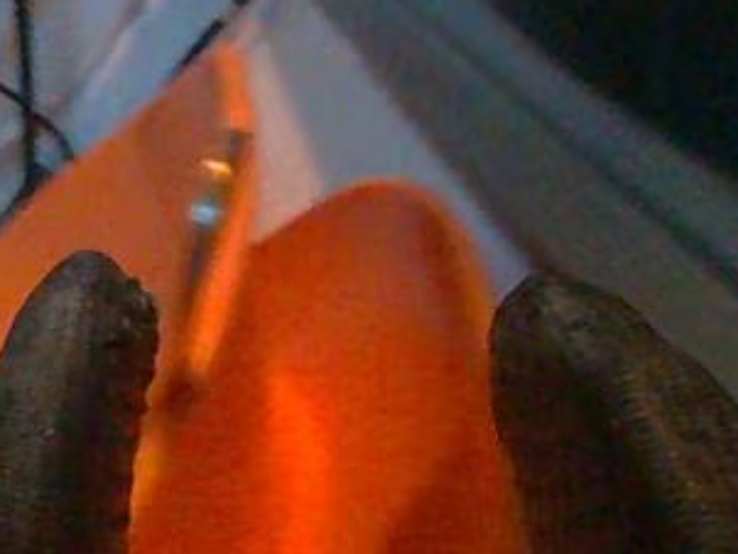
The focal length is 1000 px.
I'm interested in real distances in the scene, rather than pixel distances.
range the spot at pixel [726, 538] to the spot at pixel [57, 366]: 2 in
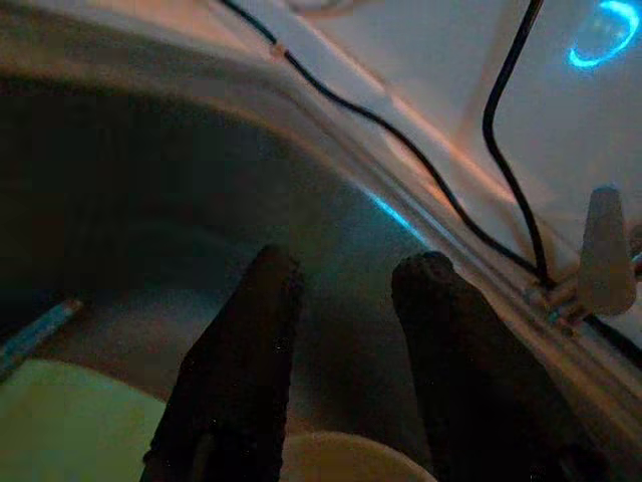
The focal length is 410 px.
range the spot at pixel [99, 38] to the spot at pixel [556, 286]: 11 in
